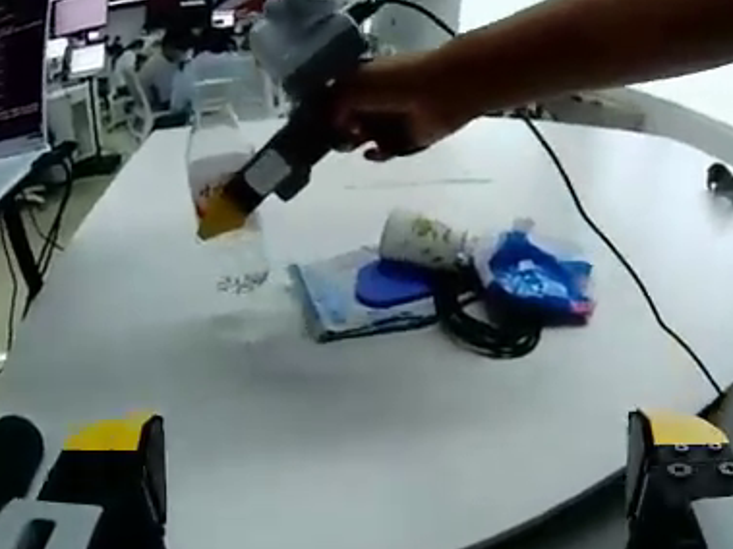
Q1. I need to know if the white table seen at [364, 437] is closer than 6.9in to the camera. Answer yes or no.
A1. no

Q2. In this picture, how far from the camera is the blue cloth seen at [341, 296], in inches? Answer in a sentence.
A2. The camera sees the blue cloth seen at [341, 296] at a depth of 16in.

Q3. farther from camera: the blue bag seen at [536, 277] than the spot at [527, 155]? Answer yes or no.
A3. no

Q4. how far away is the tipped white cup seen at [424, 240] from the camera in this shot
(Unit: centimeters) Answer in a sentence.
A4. The tipped white cup seen at [424, 240] has a depth from the camera of 42cm.

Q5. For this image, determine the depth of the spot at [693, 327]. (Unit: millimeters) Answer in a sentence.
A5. The estimated depth of the spot at [693, 327] from the camera is 379mm.

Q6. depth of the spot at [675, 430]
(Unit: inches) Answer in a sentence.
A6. From where the picture was taken, the spot at [675, 430] is about 3in away.

